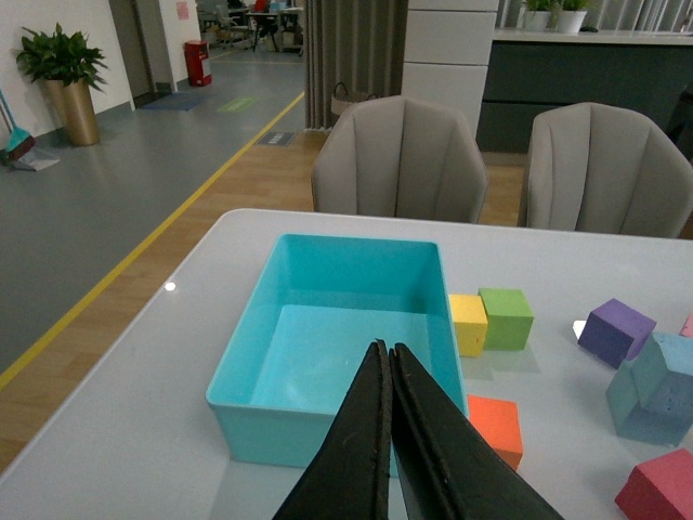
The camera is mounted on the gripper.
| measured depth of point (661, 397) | 43.0 cm |
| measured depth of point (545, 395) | 53.0 cm |
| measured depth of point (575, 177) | 99.2 cm |
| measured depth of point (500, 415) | 43.2 cm |
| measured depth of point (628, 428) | 47.4 cm |
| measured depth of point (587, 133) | 98.0 cm |
